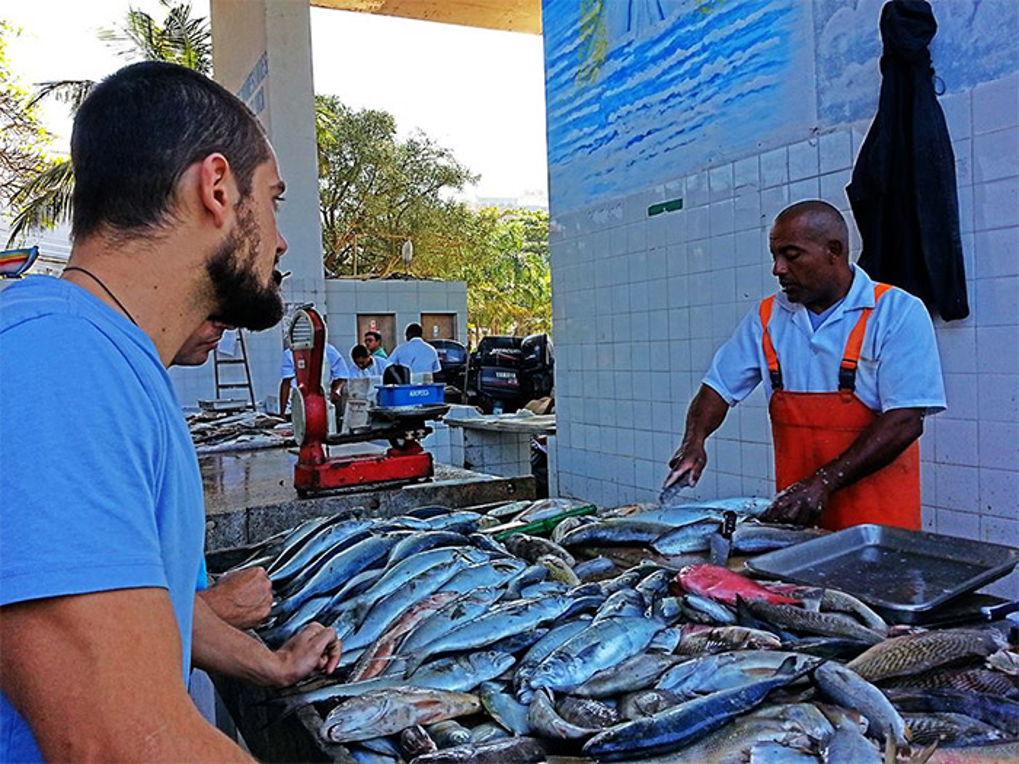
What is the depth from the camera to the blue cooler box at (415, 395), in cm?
421.1
